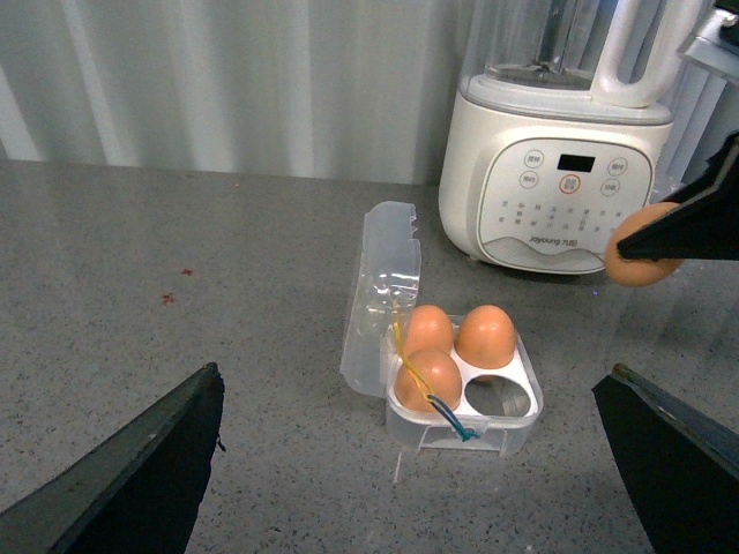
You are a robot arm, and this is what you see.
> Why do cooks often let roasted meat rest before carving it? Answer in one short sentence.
Resting helps the meat keep more of its juices when it is cut.
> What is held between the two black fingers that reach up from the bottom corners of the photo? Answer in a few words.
nothing
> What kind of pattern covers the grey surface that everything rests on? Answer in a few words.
fine speckles
> Please identify which of pixel (x=561, y=462) and pixel (x=665, y=114) is nearest the camera.
pixel (x=561, y=462)
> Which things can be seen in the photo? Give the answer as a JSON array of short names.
["brown eggs", "clear plastic egg box with lid", "white kitchen appliance", "yellow and blue cord", "grey speckled table", "pale curtain", "black gripper fingers"]
